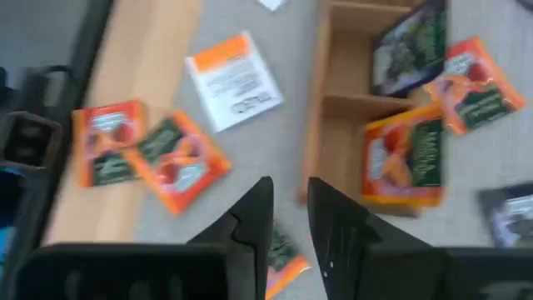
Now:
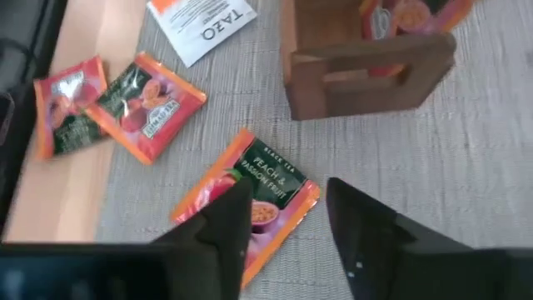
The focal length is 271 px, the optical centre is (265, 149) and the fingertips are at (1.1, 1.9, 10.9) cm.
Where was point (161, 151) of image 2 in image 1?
[189, 205]
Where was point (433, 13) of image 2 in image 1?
[412, 186]
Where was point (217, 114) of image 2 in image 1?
[239, 184]
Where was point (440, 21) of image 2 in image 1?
[416, 193]
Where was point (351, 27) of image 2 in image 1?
[356, 137]
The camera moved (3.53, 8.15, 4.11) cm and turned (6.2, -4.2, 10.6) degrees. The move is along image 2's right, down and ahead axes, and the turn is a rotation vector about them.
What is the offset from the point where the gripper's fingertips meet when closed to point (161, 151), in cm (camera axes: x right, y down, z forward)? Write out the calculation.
Same point in image 1: (189, 205)
Lens distortion: small
Corrected for the turn = (189, 205) rotated by (-6.2, 4.2, -10.6) degrees = (222, 247)
Disparity in y = 247 - 151 = 96 px
Pixels from centre = 247 - 149 = 98 px
Depth = (focal length * move down - pixels from centre * move ahead) / disparity = (271 * 8.15 - 98 * 4.11) / 96 = (2208.65 - 402.78) / 96 = 1805.87 / 96 = 18.8 cm
Right of the camera = (x - centre x) * depth / focal length = (161 - 265) * 18.8 / 271 = -7.2 cm
Down from the camera = (y - centre y) * depth / focal length = (151 - 149) * 18.8 / 271 = 0.1 cm
From the fingertips = (right, down, depth) - fingertips = (-7.2, 0.1, 18.8) - (1.1, 1.9, 10.9) = (-8.3, -1.8, 7.9) cm
Between the fingers? no
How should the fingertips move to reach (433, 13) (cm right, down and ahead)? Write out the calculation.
Same point in image 1: (412, 186)
Lens distortion: small
Corrected for the turn = (412, 186) rotated by (-6.2, 4.2, -10.6) degrees = (449, 187)
Disparity in y = 187 - 13 = 174 px
Pixels from centre = 187 - 149 = 38 px
Depth = (focal length * move down - pixels from centre * move ahead) / disparity = (271 * 8.15 - 38 * 4.11) / 174 = (2208.65 - 156.18) / 174 = 2052.47 / 174 = 11.8 cm
Right of the camera = (x - centre x) * depth / focal length = (433 - 265) * 11.8 / 271 = 7.3 cm
Down from the camera = (y - centre y) * depth / focal length = (13 - 149) * 11.8 / 271 = -5.9 cm
From the fingertips = (right, down, depth) - fingertips = (7.3, -5.9, 11.8) - (1.1, 1.9, 10.9) = (6.2, -7.8, 0.9) cm
Between the fingers? no
